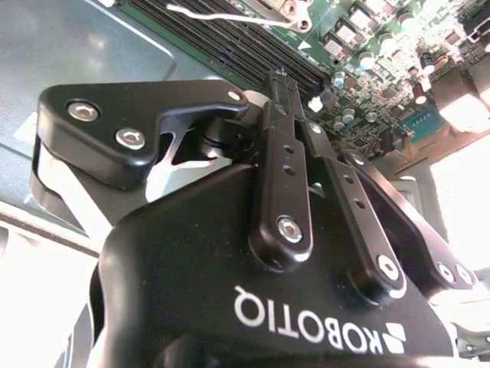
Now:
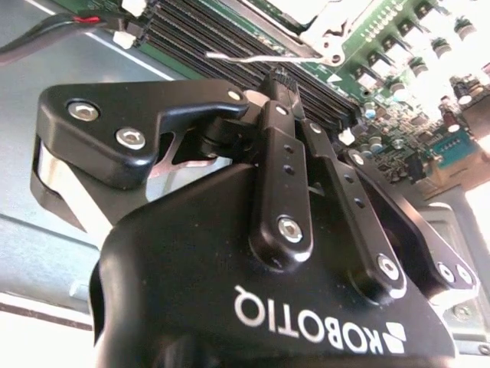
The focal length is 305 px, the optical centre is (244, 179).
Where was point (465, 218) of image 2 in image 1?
[428, 189]
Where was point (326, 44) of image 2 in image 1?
[292, 8]
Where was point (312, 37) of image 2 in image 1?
[279, 2]
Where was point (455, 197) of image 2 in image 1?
[421, 169]
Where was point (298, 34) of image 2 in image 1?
out of view
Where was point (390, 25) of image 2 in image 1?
out of view
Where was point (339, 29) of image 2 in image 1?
out of view
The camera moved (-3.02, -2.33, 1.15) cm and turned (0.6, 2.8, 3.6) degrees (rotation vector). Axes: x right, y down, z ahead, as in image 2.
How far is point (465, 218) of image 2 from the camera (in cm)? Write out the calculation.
Same point in image 1: (428, 189)
Lens distortion: small
Without the rotation = (428, 189) rotated by (-0.6, -2.8, -3.6) degrees = (409, 181)
Shift in x = 409 - 465 = -56 px
Pixels from centre = 409 - 244 = 165 px
Depth = (focal length * move right - pixels from centre * move ahead) / shift = (305 * (-3.02) - 165 * 1.15) / (-56) = (-921.1 - 189.75) / (-56) = -1110.85 / (-56) = 19.8 cm
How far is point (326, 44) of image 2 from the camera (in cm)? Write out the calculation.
Same point in image 1: (292, 8)
Lens distortion: small
Without the rotation = (292, 8) rotated by (-0.6, -2.8, -3.6) degrees = (266, 11)
Shift in x = 266 - 326 = -60 px
Pixels from centre = 266 - 244 = 22 px
Depth = (focal length * move right - pixels from centre * move ahead) / shift = (305 * (-3.02) - 22 * 1.15) / (-60) = (-921.1 - 25.3) / (-60) = -946.4 / (-60) = 15.8 cm
